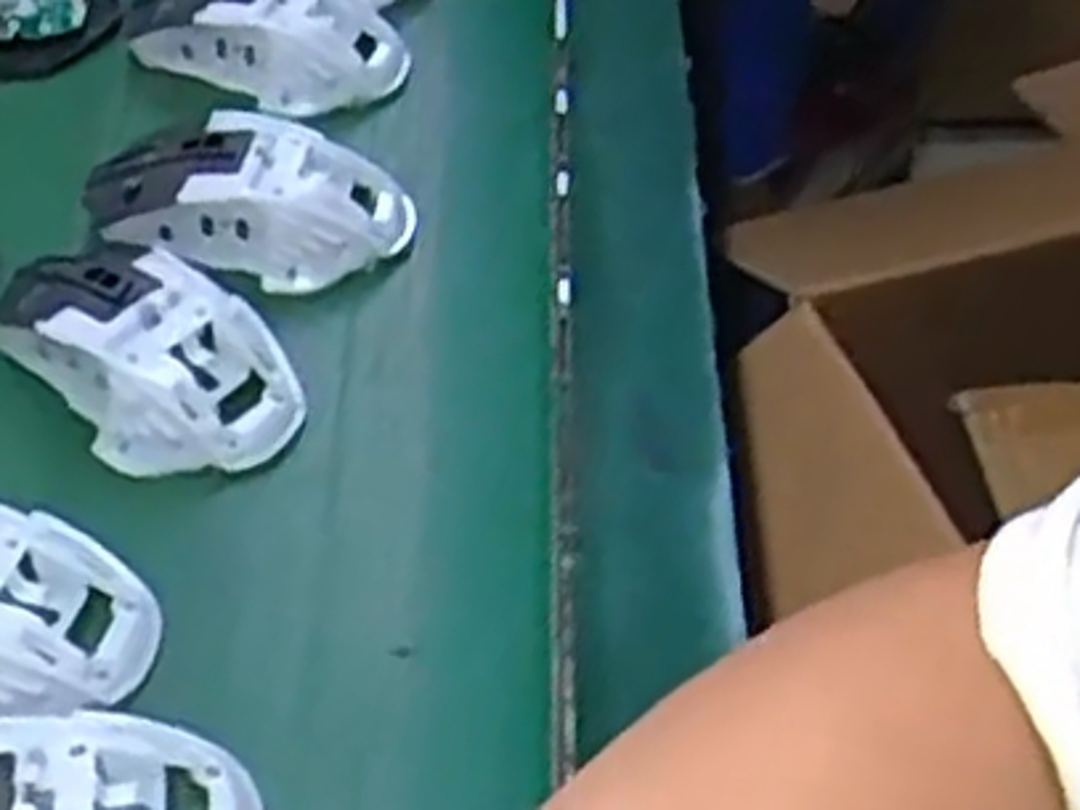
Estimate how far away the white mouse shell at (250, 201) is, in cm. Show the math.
Edges: (113, 155), (406, 250)
Real span ≈ 11.0 cm
Span in the image = √((406 - 113)² + (250 - 155)²) = 308 px
Focal length ≈ 1700 px
Distance from the camera = focal length × real span / span in the image = 1700 × 11.0 / 308 = 60.7 cm
